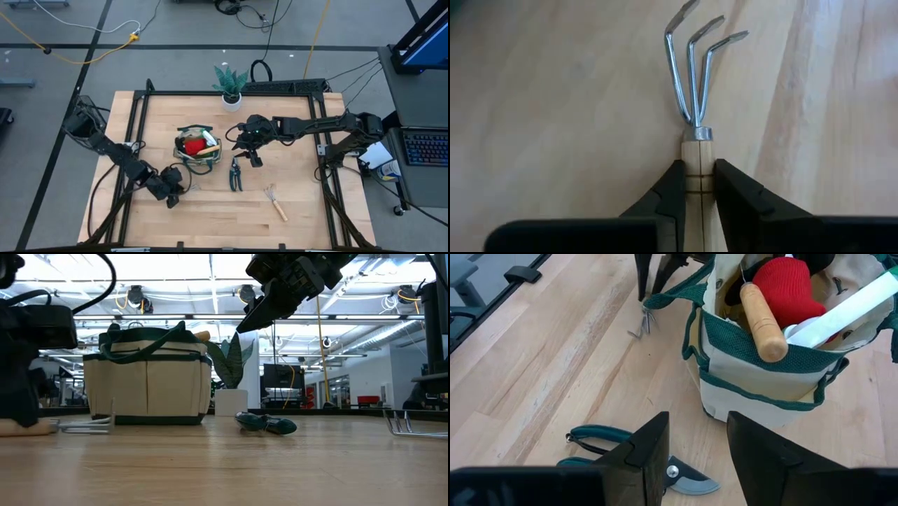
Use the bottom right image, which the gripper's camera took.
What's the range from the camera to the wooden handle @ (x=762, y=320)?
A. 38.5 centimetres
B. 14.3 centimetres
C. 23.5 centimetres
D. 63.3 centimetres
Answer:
B. 14.3 centimetres
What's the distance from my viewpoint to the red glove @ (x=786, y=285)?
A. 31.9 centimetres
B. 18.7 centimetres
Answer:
B. 18.7 centimetres
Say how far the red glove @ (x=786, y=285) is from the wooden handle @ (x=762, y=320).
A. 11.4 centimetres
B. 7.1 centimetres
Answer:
B. 7.1 centimetres
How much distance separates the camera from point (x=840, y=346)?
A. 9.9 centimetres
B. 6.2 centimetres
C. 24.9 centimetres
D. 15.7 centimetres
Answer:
D. 15.7 centimetres
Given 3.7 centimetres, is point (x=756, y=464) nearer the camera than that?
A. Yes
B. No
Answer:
B. No
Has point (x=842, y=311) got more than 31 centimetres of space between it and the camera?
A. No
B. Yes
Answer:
A. No
